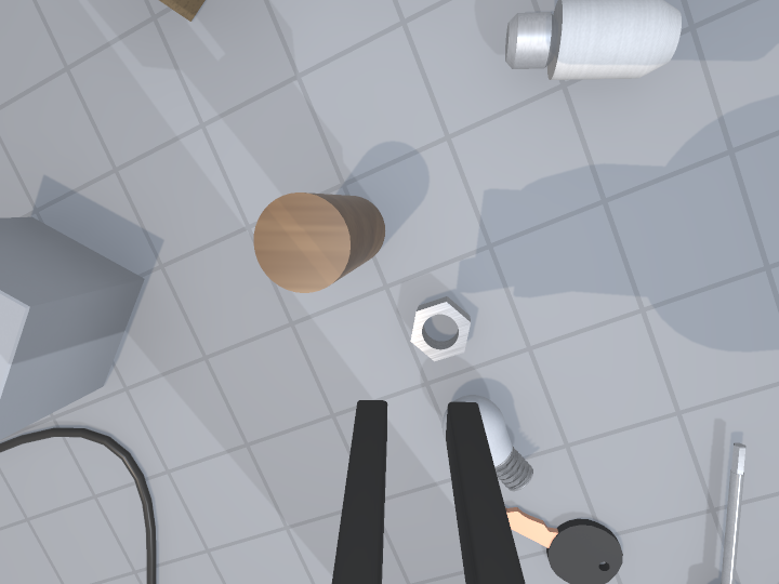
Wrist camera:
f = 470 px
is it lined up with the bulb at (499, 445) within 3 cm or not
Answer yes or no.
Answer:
no
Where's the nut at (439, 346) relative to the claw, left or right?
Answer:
For the nut at (439, 346), it's right.
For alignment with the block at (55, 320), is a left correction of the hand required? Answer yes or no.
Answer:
yes
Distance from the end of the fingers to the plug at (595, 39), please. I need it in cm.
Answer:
The gap is 11.5 cm.
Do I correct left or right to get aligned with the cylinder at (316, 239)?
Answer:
Left, judging by the image.
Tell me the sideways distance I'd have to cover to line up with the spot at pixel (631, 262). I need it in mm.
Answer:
75 mm to the right, approximately.
